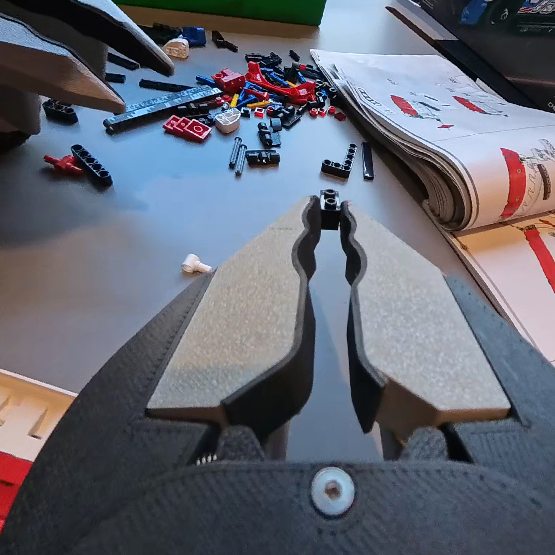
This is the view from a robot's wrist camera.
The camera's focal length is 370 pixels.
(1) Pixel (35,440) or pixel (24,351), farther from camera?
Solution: Pixel (24,351).
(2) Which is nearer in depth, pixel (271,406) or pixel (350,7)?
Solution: Pixel (271,406).
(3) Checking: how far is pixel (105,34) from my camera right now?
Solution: 173mm.
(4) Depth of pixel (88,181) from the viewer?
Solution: 254mm.
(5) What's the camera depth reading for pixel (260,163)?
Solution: 278mm.
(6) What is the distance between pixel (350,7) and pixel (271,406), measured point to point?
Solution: 630mm.
